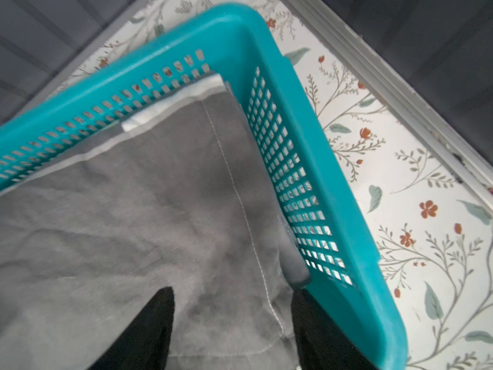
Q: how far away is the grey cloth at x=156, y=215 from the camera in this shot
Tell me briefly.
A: Roughly 16.3 centimeters.
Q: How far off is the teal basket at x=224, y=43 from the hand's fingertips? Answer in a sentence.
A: It's 17.4 centimeters.
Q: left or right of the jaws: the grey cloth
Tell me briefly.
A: Left, as far as I can tell.
